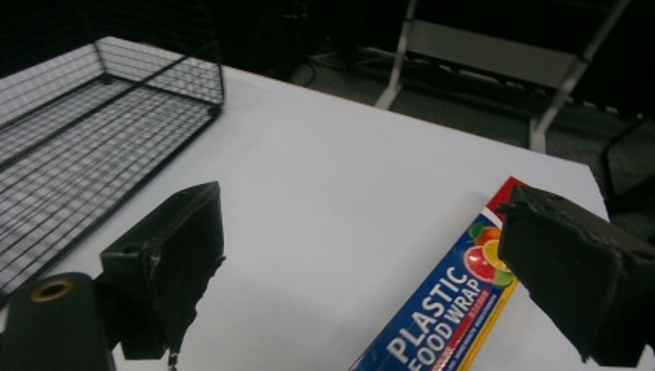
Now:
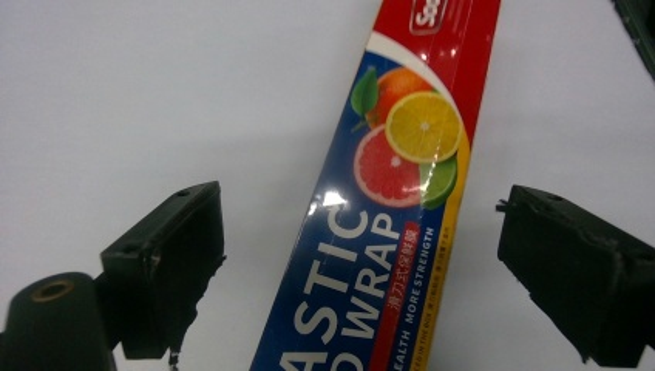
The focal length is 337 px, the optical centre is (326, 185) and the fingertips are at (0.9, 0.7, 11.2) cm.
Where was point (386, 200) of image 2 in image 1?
[477, 275]
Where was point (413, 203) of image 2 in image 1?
[489, 282]
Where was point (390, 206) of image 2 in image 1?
[478, 278]
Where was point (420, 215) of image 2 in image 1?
[492, 288]
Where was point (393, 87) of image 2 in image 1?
[490, 233]
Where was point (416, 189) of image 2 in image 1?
[491, 276]
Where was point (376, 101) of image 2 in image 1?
[481, 235]
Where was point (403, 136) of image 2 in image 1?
[491, 255]
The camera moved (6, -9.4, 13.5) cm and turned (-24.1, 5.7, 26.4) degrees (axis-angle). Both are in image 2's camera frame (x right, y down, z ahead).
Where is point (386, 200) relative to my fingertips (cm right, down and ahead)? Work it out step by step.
In image 1: (477, 275)
Lens distortion: small
With the camera's turn undone = (477, 275) rotated by (24.1, -5.7, -26.4) degrees = (433, 67)
Disparity in y = 67 − 200 = -133 px
Pixels from centre = 67 − 185 = -118 px
Depth = (focal length × move down − pixels from centre × move ahead) / disparity = (337 × (-9.4) − (-118) × 13.5) / (-133) = (-3167.8 − (-1593)) / (-133) = -1574.8 / (-133) = 11.8 cm
Right of the camera = (x − centre x) × depth / focal length = (386 − 326) × 11.8 / 337 = 2.1 cm
Down from the camera = (y − centre y) × depth / focal length = (200 − 185) × 11.8 / 337 = 0.5 cm
From the fingertips = (right, down, depth) − fingertips = (2.1, 0.5, 11.8) − (0.9, 0.7, 11.2) = (1.2, -0.2, 0.6) cm
If I closed now, would that point be between the fingertips? maybe
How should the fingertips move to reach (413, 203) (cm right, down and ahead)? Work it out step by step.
In image 1: (489, 282)
Lens distortion: small
With the camera's turn undone = (489, 282) rotated by (24.1, -5.7, -26.4) degrees = (445, 69)
Disparity in y = 69 − 203 = -134 px
Pixels from centre = 69 − 185 = -116 px
Depth = (focal length × move down − pixels from centre × move ahead) / disparity = (337 × (-9.4) − (-116) × 13.5) / (-134) = (-3167.8 − (-1566)) / (-134) = -1601.8 / (-134) = 12.0 cm
Right of the camera = (x − centre x) × depth / focal length = (413 − 326) × 12.0 / 337 = 3.1 cm
Down from the camera = (y − centre y) × depth / focal length = (203 − 185) × 12.0 / 337 = 0.6 cm
From the fingertips = (right, down, depth) − fingertips = (3.1, 0.6, 12.0) − (0.9, 0.7, 11.2) = (2.2, -0.1, 0.8) cm
If I closed now, would that point be between the fingertips? maybe
